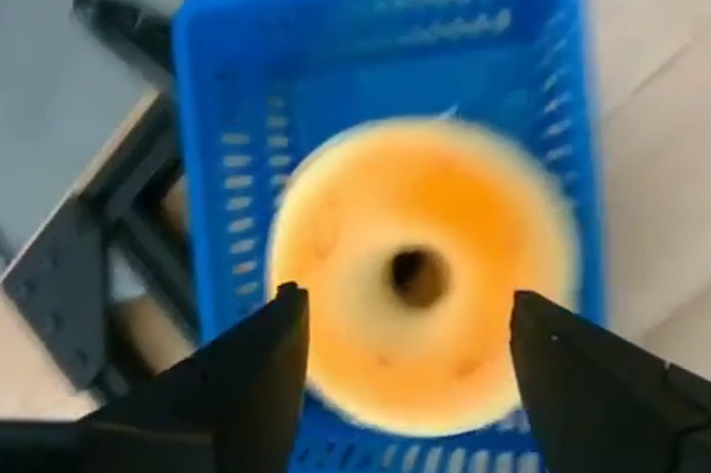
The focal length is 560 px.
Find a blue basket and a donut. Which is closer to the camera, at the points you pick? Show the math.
Blue basket: at (429, 30), depth ≈ 18.1 cm
Donut: at (422, 227), depth ≈ 14.0 cm
Compare the depths: 14.0 < 18.1
Closer: donut
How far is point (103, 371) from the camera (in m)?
0.23
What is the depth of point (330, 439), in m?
0.18
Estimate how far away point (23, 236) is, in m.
1.36
